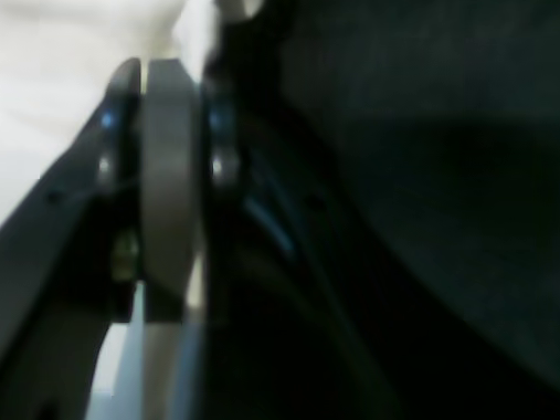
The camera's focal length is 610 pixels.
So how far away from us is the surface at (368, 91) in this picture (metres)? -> 0.139
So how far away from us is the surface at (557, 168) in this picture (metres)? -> 0.139
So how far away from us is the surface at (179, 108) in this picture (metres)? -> 0.093
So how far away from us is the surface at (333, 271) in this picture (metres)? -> 0.073
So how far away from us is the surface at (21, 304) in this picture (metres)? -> 0.063
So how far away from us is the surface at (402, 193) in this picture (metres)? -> 0.144
